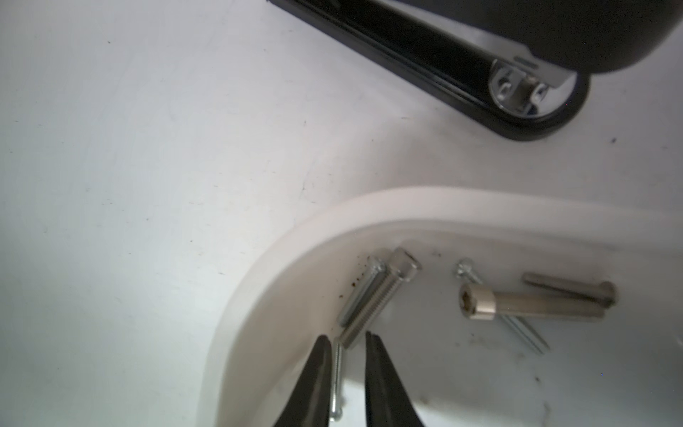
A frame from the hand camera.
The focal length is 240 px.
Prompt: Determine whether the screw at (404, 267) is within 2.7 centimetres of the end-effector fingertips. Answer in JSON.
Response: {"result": false}

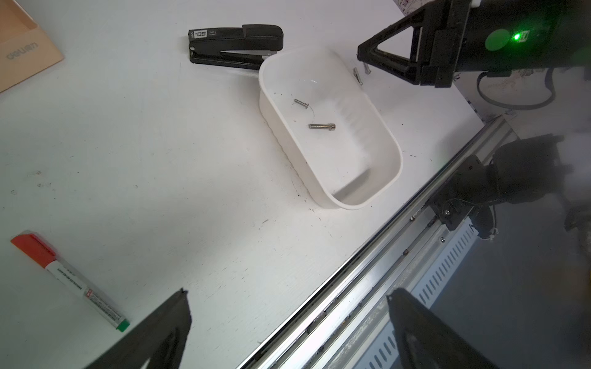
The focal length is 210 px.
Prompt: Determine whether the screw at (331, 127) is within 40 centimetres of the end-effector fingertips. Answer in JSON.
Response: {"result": true}

